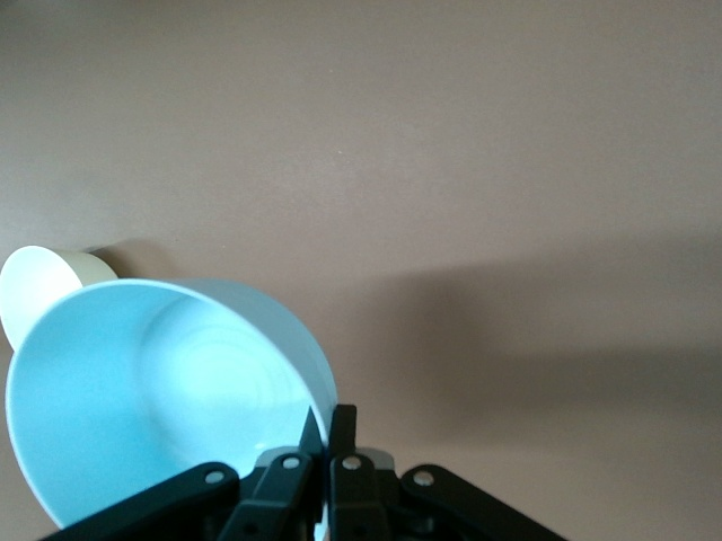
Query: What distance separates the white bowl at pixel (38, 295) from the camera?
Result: 15.1 inches
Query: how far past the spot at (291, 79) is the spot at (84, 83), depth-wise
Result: 2.6 inches
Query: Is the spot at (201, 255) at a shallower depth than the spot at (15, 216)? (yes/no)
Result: yes
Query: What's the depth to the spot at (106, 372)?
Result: 6.6 inches
